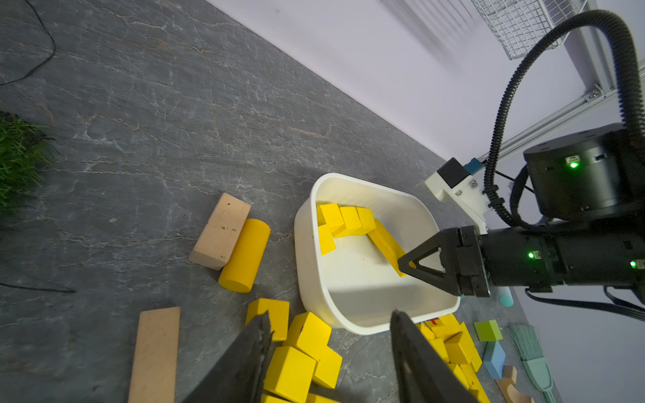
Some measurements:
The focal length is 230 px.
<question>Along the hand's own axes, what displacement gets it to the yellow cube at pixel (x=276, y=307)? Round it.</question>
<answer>In the end effector's own frame, reaching the yellow cube at pixel (x=276, y=307) takes a move of 4 centimeters left, 8 centimeters down and 8 centimeters forward.</answer>
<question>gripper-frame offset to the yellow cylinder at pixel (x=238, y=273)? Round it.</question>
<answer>It's 8 centimeters left, 6 centimeters down and 9 centimeters forward in the gripper's frame.</answer>
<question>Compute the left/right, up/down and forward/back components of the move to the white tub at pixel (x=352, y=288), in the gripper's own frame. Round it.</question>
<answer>The hand-frame displacement from the fingertips to the white tub at pixel (x=352, y=288) is 4 centimeters right, 15 centimeters down and 15 centimeters forward.</answer>
